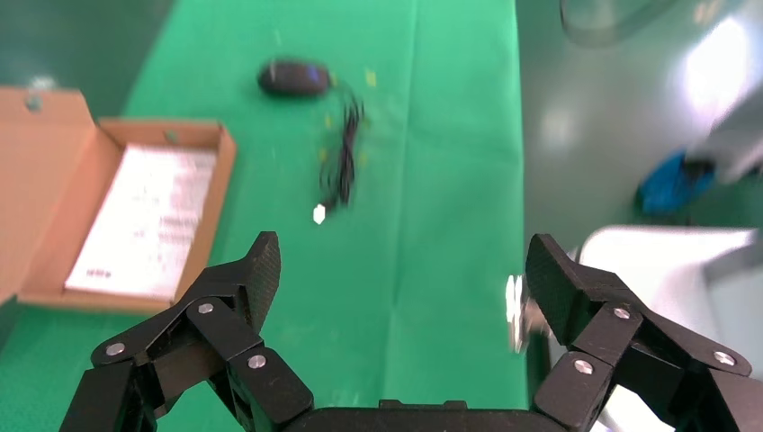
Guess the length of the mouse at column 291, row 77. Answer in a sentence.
From one end to the other, the mouse at column 291, row 77 is roughly 10.6 cm.

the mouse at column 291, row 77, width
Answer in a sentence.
From the image, the width of the mouse at column 291, row 77 is estimated at 5.5 cm.

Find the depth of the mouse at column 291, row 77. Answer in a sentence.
The scene depth at the mouse at column 291, row 77 is 57.9 cm.

